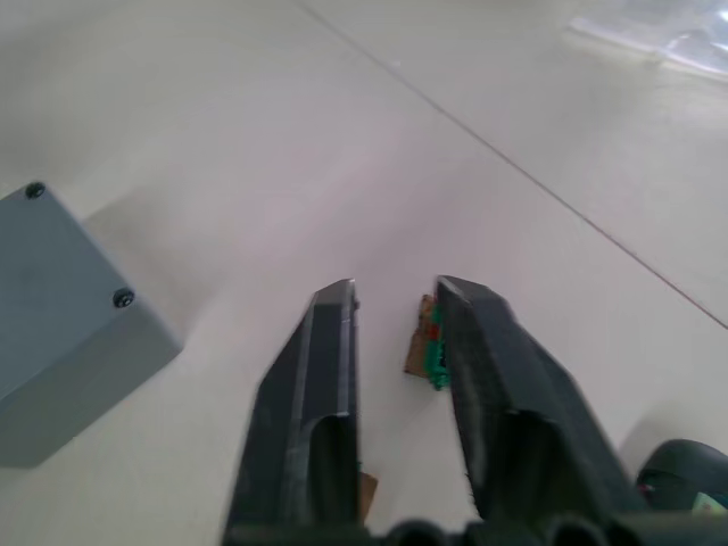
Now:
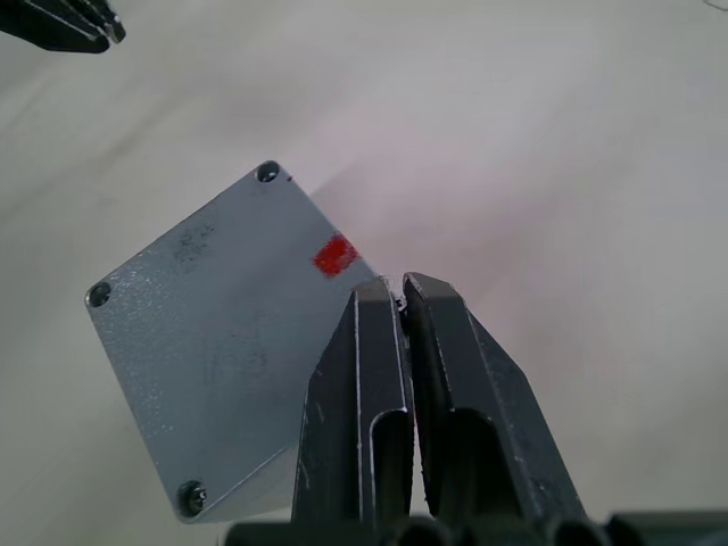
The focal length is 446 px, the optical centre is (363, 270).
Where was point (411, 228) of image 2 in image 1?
[193, 239]
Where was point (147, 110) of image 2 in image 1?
out of view
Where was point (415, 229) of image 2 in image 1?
[197, 240]
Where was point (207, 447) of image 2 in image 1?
out of view
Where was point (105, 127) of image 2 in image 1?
out of view
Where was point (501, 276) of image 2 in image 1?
[257, 278]
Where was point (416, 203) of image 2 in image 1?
[201, 219]
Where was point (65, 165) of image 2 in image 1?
out of view
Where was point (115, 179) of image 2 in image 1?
out of view
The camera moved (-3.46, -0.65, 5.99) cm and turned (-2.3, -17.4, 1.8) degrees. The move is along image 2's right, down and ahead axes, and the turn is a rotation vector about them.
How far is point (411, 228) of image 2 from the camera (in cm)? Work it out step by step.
In image 1: (193, 239)
Lens distortion: small
Corrected for the turn = (193, 239) rotated by (2.3, 17.4, -1.8) degrees = (335, 226)
Shift in x = 335 − 411 = -76 px
Pixels from centre = 335 − 363 = -28 px
Depth = (focal length × move right − pixels from centre × move ahead) / shift = (446 × (-3.46) − (-28) × 5.99) / (-76) = (-1543.16 − (-167.72)) / (-76) = -1375.44 / (-76) = 18.1 cm
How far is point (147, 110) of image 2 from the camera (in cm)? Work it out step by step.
In image 1: out of view, so can't triangulate
Estimated depth ≈ 24.3 cm
